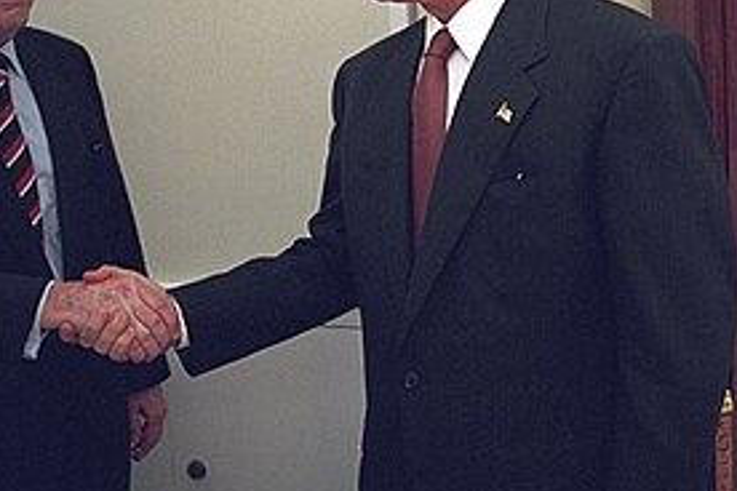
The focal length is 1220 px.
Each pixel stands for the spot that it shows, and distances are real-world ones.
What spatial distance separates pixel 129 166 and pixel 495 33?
1162 millimetres

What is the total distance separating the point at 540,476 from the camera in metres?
1.35

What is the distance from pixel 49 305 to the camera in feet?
5.18

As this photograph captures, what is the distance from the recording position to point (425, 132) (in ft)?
4.59

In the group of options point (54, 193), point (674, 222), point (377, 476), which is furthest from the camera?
point (54, 193)

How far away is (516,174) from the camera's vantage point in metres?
1.29

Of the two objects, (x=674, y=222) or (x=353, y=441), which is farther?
(x=353, y=441)

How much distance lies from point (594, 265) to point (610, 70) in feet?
0.69

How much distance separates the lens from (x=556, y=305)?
131 cm

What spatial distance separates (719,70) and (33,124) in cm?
96

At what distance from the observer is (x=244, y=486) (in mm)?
2306

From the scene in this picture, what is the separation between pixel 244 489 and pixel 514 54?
1.25 metres

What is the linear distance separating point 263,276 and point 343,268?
11 cm

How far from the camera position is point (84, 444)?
178 centimetres

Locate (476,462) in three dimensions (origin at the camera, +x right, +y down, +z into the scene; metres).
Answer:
(0.12, 0.24, 1.35)

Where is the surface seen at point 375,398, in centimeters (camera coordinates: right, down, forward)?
(1, 18, 145)

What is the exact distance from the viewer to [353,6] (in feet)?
6.76

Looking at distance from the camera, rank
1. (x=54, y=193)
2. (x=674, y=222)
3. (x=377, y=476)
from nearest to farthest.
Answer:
(x=674, y=222) < (x=377, y=476) < (x=54, y=193)

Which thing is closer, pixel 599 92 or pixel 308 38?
pixel 599 92

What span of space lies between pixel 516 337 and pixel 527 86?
0.27m

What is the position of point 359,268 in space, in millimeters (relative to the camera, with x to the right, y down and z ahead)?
(-10, 26, 1444)

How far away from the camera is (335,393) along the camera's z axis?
7.19 ft

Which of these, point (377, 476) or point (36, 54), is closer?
point (377, 476)
